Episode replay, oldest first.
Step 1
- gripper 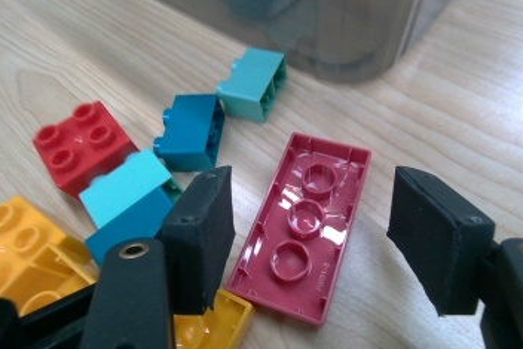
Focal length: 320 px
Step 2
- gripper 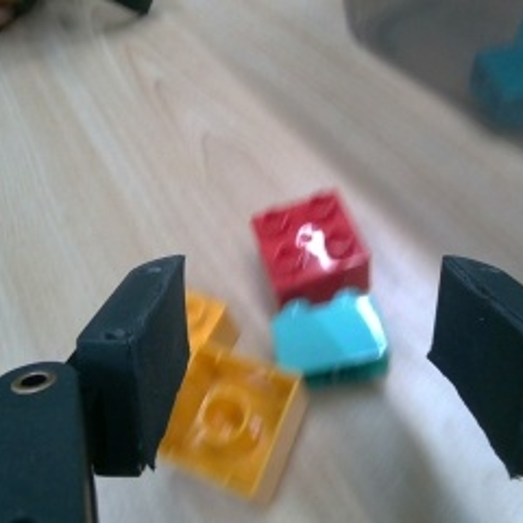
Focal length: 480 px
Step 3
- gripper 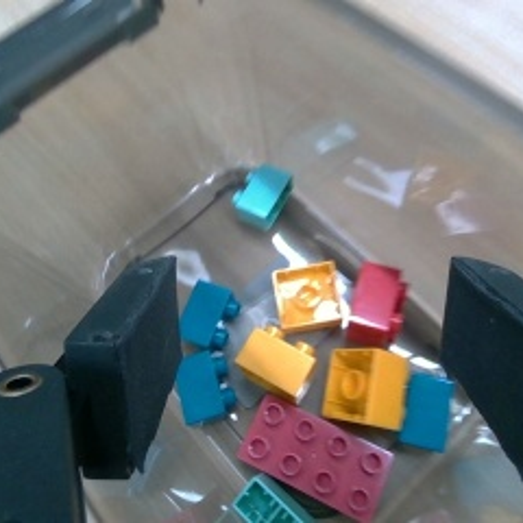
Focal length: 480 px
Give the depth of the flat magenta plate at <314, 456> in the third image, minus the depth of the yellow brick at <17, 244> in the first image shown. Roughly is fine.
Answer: 101mm
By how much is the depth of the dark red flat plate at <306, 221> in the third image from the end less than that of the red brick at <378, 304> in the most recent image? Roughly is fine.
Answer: 114mm
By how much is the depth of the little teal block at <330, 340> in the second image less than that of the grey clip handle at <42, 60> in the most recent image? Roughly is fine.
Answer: 54mm
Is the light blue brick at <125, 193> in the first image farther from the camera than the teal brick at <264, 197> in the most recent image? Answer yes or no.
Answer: no
